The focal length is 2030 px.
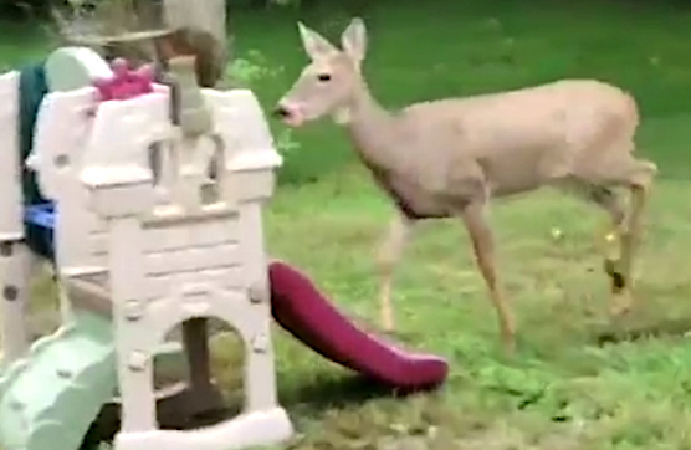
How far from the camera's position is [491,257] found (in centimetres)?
658

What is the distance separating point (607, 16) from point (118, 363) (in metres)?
16.0

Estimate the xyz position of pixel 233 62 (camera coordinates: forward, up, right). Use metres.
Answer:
(14.52, 1.16, -0.81)

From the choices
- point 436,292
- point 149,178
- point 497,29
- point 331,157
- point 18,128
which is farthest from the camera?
point 497,29

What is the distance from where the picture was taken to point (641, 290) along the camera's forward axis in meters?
7.71

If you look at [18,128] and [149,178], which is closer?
[149,178]

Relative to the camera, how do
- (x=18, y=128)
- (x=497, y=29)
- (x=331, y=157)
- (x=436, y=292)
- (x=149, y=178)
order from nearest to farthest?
(x=149, y=178) → (x=18, y=128) → (x=436, y=292) → (x=331, y=157) → (x=497, y=29)

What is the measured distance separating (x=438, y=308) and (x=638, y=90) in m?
9.81

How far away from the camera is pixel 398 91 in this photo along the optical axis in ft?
55.7

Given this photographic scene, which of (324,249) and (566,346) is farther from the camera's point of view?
(324,249)

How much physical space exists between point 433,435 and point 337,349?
430mm

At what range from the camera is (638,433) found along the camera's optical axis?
17.9 feet

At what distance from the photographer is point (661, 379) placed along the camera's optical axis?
604 cm

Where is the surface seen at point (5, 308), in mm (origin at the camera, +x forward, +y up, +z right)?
(6569, -271, -1099)

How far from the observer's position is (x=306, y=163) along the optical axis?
514 inches

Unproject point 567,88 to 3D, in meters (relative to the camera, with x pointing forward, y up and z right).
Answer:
(7.11, 0.48, 0.78)

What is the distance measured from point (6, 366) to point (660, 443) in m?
2.22

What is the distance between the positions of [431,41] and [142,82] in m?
14.1

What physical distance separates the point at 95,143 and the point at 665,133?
1011 centimetres

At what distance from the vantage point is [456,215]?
6.76 meters

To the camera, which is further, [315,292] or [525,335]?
[525,335]

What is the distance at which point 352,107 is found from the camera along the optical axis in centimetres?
671

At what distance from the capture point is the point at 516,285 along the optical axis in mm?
7971
